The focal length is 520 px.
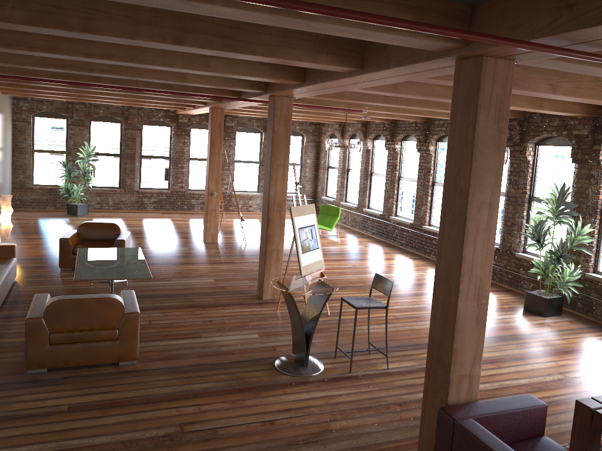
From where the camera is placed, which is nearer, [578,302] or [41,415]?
[41,415]

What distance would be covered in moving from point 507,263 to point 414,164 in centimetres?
398

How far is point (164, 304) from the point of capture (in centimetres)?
742

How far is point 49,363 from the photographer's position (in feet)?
16.8

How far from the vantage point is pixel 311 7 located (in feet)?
7.96

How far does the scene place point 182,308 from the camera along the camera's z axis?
7.32m

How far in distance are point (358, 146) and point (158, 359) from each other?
22.5ft

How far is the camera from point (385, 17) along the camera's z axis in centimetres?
257

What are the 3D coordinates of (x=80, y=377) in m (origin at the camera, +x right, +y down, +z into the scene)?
(-2.14, 1.71, 5.07)

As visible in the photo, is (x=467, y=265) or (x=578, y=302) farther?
(x=578, y=302)

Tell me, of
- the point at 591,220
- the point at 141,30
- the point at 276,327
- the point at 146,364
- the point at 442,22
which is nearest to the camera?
the point at 442,22

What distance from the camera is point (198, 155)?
16.7 m

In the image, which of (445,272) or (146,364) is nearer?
(445,272)

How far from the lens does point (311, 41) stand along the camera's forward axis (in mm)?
4625

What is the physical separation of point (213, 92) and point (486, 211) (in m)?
6.03

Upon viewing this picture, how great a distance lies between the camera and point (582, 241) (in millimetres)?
7952

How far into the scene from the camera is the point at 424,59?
13.0ft

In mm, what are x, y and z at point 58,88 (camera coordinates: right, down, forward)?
(-4883, -2268, 10488)

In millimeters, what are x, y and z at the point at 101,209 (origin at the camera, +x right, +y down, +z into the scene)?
(-5978, 237, 15645)

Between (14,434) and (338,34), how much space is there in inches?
153

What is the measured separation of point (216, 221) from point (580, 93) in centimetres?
817

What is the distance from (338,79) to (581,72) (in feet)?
7.24

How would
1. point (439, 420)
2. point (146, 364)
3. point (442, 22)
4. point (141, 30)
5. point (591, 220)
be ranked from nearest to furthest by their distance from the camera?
point (442, 22)
point (439, 420)
point (141, 30)
point (146, 364)
point (591, 220)
